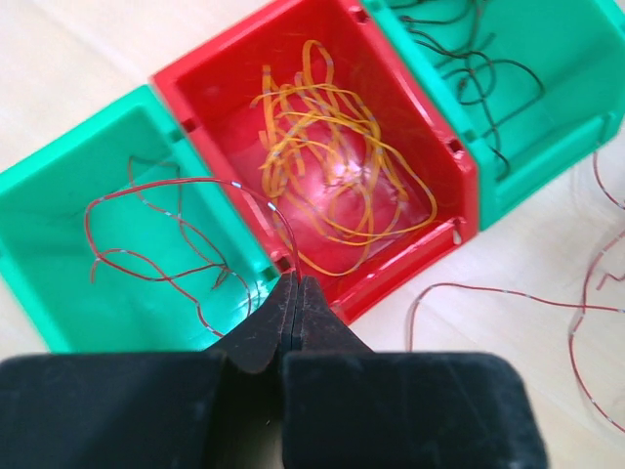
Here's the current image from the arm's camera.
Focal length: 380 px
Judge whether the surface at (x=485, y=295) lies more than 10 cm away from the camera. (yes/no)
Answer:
Yes.
